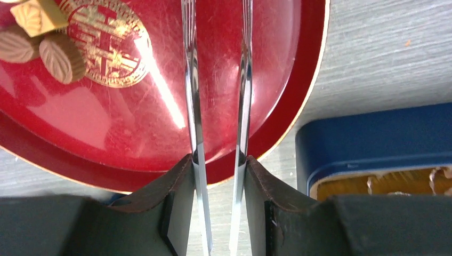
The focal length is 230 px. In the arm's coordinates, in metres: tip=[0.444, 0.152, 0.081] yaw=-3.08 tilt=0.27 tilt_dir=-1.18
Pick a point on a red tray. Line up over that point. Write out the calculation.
Red tray: at (98, 129)
Where the gripper would land: (225, 110)
Offset right in the picture ~ -0.125 m
Offset up in the picture ~ -0.028 m
Picture right, in the arm's axes = (cos(yaw), sin(yaw)) = (cos(-3.08), sin(-3.08)) = (-0.998, -0.062)
Picture up, in the arm's axes = (-sin(yaw), cos(yaw)) = (0.062, -0.998)
Move = offset right * picture right + offset up * picture up = -0.125 * (-0.998, -0.062) + (-0.028) * (0.062, -0.998) = (0.123, 0.036) m
Goal = tip + move = (0.444, 0.152) + (0.123, 0.036) = (0.567, 0.188) m
Length of the move = sqrt(0.123**2 + 0.036**2) = 0.128 m
Lined up before moving (within 0.02 m)? 0.128 >= 0.02, so no
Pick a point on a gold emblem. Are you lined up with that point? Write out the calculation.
Gold emblem: at (105, 29)
Where the gripper would land: (225, 110)
Offset right in the picture ~ -0.085 m
Offset up in the picture ~ 0.066 m
Picture right, in the arm's axes = (cos(yaw), sin(yaw)) = (cos(-3.08), sin(-3.08)) = (-0.998, -0.062)
Picture up, in the arm's axes = (-sin(yaw), cos(yaw)) = (0.062, -0.998)
Move = offset right * picture right + offset up * picture up = -0.085 * (-0.998, -0.062) + 0.066 * (0.062, -0.998) = (0.089, -0.061) m
Goal = tip + move = (0.444, 0.152) + (0.089, -0.061) = (0.533, 0.091) m
Length of the move = sqrt(0.089**2 + (-0.061)**2) = 0.108 m
Lined up (within 0.02 m)? 0.108 >= 0.02, so no
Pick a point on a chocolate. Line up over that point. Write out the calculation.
Chocolate: at (62, 57)
Where the gripper would land: (225, 110)
Offset right in the picture ~ -0.116 m
Offset up in the picture ~ 0.050 m
Picture right, in the arm's axes = (cos(yaw), sin(yaw)) = (cos(-3.08), sin(-3.08)) = (-0.998, -0.062)
Picture up, in the arm's axes = (-sin(yaw), cos(yaw)) = (0.062, -0.998)
Move = offset right * picture right + offset up * picture up = -0.116 * (-0.998, -0.062) + 0.050 * (0.062, -0.998) = (0.119, -0.043) m
Goal = tip + move = (0.444, 0.152) + (0.119, -0.043) = (0.563, 0.109) m
Length of the move = sqrt(0.119**2 + (-0.043)**2) = 0.127 m
Lined up before moving (within 0.02 m)? 0.127 >= 0.02, so no
